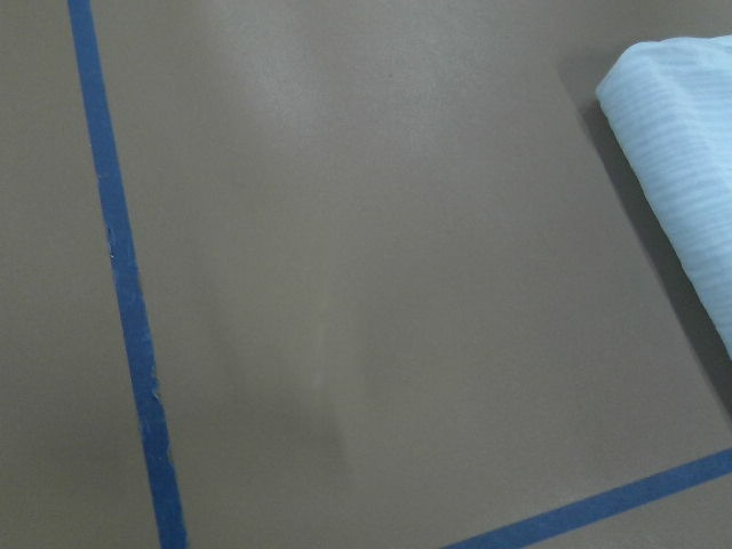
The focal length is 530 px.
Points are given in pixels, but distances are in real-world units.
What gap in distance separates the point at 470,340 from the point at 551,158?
0.10 metres

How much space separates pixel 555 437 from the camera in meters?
0.23

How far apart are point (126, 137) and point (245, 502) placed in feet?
0.53

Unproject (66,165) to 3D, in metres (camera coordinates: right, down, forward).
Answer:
(-0.128, -0.048, 0.228)

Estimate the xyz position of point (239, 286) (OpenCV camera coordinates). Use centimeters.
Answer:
(-5.4, 0.4, 22.5)

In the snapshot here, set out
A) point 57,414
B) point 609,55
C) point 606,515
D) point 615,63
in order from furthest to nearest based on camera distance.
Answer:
point 609,55 → point 615,63 → point 606,515 → point 57,414

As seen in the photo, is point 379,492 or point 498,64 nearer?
point 379,492

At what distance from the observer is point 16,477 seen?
19.6cm

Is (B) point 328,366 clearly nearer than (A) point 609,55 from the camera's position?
Yes

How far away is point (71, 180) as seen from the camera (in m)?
0.23

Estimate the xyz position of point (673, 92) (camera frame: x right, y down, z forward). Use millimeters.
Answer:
(145, -88, 251)

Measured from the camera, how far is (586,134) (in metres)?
0.27

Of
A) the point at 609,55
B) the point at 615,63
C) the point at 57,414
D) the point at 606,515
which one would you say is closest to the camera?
the point at 57,414

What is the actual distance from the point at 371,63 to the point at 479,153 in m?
0.07

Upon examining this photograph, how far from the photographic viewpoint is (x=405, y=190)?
247mm

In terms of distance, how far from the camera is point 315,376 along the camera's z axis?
22.1 cm

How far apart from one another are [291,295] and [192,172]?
0.231 feet

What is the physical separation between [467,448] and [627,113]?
0.18 m

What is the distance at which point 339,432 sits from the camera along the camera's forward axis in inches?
8.54

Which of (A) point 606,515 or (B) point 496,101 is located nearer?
(A) point 606,515

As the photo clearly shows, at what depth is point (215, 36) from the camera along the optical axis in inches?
9.96

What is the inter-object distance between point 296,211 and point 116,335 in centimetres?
9.0

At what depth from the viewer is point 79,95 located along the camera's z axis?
0.24 meters
